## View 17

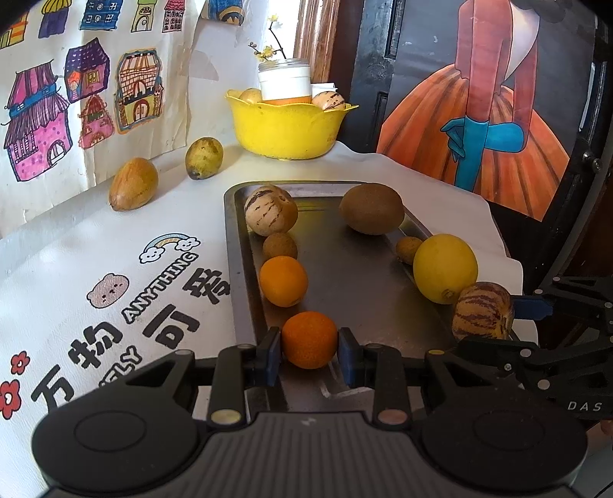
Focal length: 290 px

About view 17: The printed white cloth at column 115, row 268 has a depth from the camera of 8.0 inches.
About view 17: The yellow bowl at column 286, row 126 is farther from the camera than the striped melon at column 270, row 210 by 5.1 inches.
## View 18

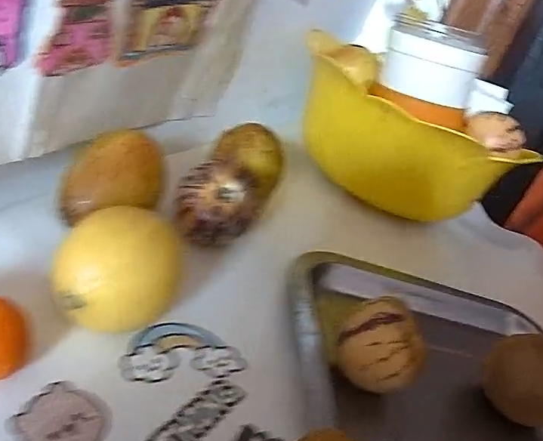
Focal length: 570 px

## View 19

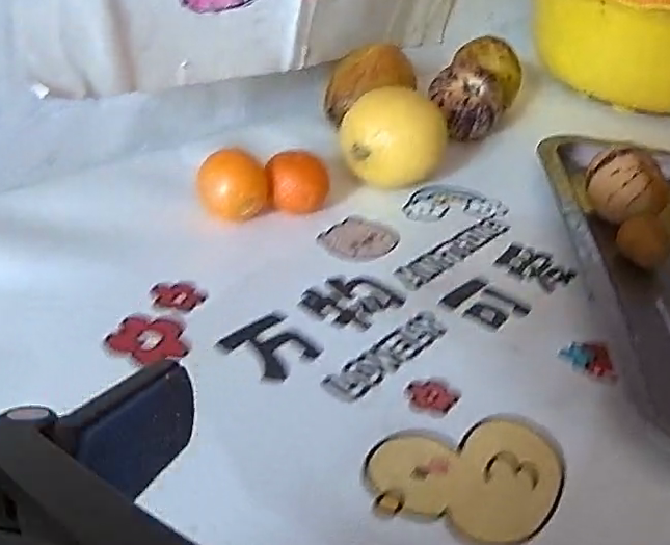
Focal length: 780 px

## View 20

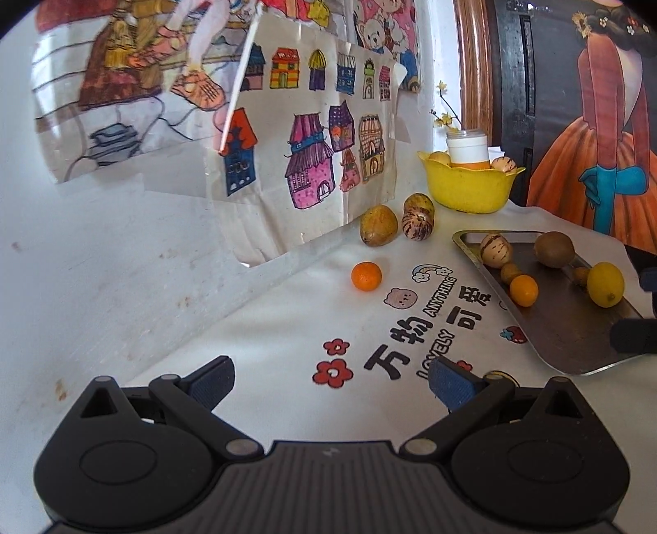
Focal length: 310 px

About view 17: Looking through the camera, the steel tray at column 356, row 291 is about 8.8 inches away.
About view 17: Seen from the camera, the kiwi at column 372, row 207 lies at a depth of 10.5 inches.
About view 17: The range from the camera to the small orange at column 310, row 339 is 5.5 inches.
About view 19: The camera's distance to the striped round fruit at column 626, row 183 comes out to 15.3 inches.
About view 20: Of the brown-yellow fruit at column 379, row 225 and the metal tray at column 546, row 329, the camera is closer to the metal tray.
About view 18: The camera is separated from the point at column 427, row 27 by 16.4 inches.
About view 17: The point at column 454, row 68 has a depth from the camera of 20.6 inches.
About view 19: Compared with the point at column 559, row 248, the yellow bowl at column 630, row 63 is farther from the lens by 6.2 inches.
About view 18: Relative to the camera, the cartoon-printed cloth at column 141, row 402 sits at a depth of 8.7 inches.
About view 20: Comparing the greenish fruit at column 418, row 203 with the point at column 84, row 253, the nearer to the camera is the point at column 84, row 253.
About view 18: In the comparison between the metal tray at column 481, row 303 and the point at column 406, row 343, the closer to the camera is the point at column 406, row 343.
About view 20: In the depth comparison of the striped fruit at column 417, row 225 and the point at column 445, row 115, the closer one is the striped fruit at column 417, row 225.
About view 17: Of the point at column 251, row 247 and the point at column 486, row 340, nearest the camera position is the point at column 486, row 340.
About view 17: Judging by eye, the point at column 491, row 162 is 25.3 inches from the camera.
